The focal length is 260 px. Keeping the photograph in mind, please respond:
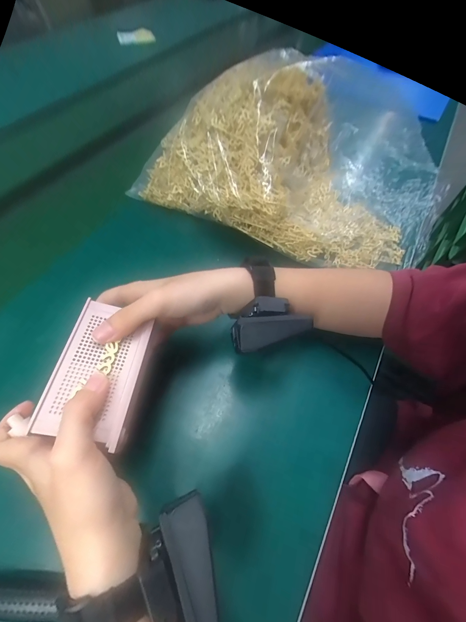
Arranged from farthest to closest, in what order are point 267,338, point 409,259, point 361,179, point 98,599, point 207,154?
point 361,179 > point 409,259 > point 207,154 > point 267,338 > point 98,599

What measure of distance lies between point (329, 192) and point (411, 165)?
0.460 ft

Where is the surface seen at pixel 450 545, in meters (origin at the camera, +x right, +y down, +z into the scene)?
(0.146, 0.157, 0.175)

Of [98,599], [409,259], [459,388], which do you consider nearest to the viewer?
[98,599]

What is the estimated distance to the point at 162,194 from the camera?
416 mm

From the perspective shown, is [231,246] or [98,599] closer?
[98,599]

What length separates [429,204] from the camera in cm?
42.5

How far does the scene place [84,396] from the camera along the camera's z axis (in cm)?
16.8

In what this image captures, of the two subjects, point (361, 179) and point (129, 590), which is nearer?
point (129, 590)

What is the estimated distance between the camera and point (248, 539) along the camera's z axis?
23.5cm

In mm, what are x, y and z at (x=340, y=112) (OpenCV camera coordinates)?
(192, -355, 465)

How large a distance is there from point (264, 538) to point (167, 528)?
5.16 inches

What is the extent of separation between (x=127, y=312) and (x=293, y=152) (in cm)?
38.2

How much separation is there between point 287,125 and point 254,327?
323 millimetres

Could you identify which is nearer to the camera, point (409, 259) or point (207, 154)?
point (207, 154)

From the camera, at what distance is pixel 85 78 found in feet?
3.36

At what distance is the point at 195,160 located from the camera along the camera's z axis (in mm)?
359

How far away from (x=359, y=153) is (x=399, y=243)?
0.24 meters

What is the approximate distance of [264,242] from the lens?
0.37 metres

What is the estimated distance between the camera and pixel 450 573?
16.8 centimetres

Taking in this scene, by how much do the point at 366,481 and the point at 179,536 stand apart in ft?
0.96

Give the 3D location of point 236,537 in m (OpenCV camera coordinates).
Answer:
(0.003, 0.205, 0.235)

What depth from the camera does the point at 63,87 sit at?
1.04m
